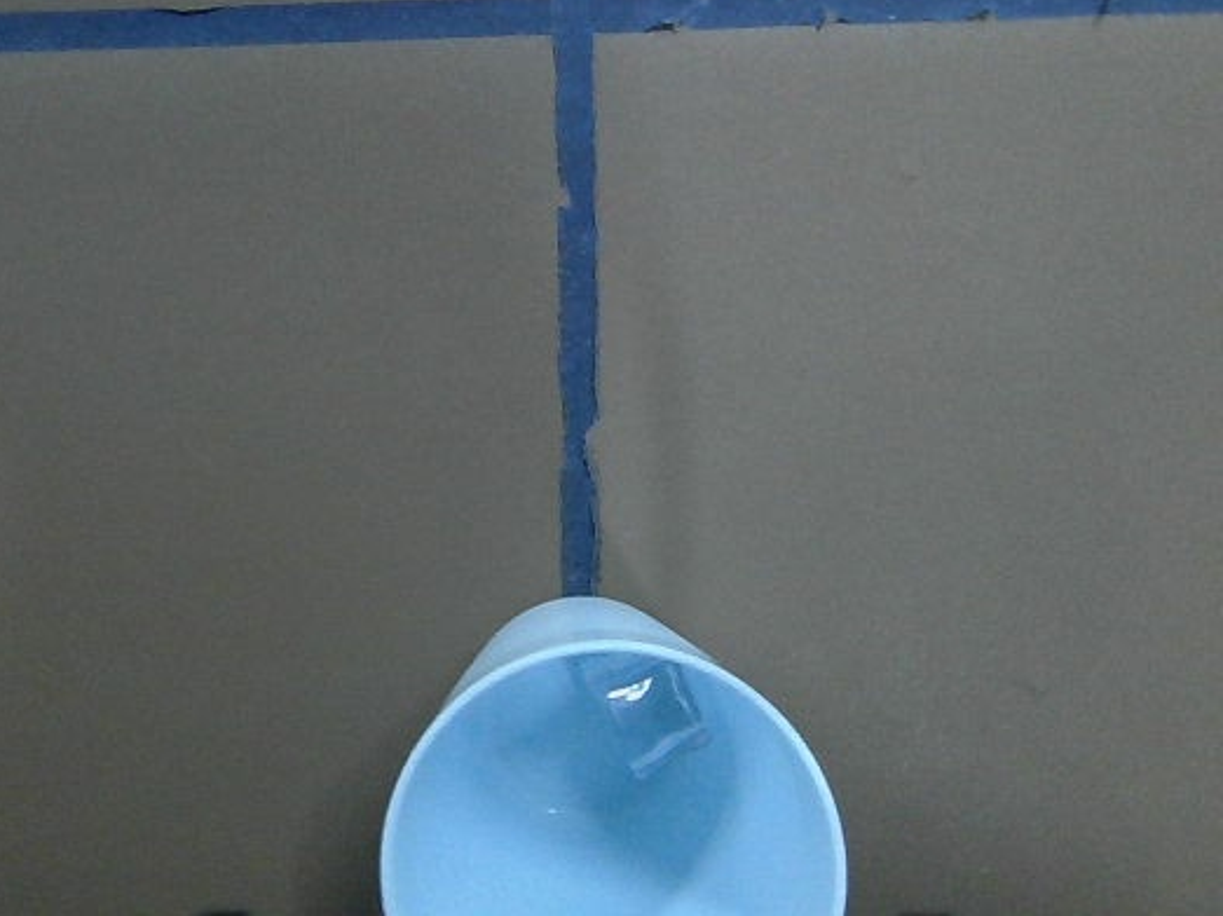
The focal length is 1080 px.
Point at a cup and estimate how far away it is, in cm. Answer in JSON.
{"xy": [600, 774], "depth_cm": 25.3}
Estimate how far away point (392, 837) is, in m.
0.18
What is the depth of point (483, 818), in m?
0.23
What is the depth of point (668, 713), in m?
0.25
